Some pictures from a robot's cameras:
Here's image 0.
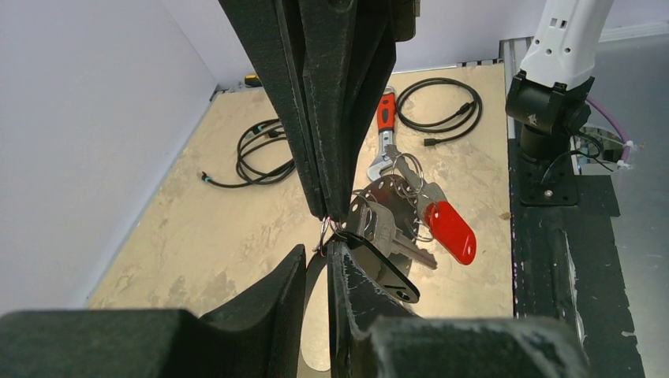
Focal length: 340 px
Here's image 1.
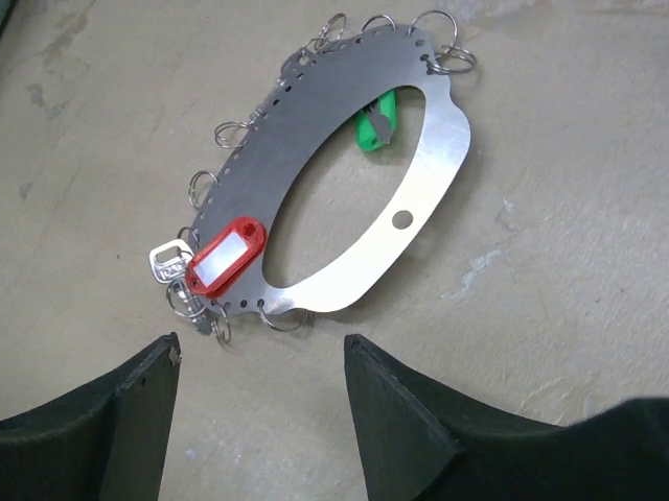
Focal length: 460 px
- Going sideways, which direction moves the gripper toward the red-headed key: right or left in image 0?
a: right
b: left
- a
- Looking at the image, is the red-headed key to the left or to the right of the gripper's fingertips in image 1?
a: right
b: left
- b
